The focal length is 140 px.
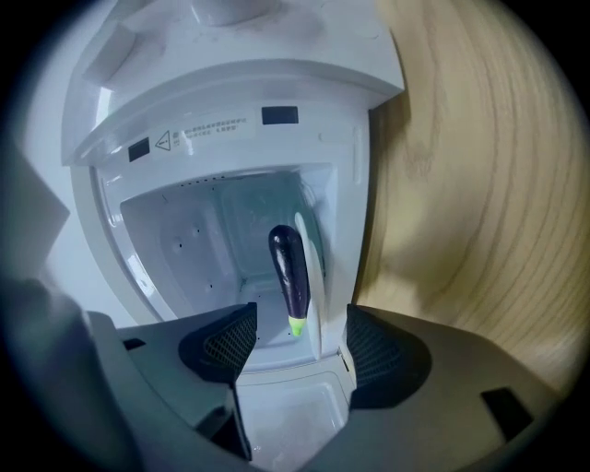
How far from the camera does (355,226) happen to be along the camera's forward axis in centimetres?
11.9

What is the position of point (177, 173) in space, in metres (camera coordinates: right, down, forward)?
(-0.083, -0.043, 0.074)

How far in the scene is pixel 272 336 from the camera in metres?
0.242

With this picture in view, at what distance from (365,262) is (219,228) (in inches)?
11.90

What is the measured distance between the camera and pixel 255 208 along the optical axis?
12.71 inches

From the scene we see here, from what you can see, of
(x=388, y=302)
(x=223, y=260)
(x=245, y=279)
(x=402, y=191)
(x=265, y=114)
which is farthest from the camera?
(x=245, y=279)

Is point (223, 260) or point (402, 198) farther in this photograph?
point (223, 260)

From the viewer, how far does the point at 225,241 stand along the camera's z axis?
12.49 inches

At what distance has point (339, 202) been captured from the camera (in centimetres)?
10.7

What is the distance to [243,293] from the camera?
35.3cm

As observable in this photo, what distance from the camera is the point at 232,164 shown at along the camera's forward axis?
0.258 ft

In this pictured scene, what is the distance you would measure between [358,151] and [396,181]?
0.041 meters

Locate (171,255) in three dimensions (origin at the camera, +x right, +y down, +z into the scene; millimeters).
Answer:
(-153, 25, 132)

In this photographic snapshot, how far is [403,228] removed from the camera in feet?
0.322

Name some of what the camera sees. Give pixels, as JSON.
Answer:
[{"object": "plate", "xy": [317, 263]}, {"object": "microwave", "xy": [230, 92]}, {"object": "eggplant", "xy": [289, 275]}]

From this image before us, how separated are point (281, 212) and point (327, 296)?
0.239 metres

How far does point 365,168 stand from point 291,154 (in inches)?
2.33

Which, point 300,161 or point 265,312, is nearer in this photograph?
point 300,161
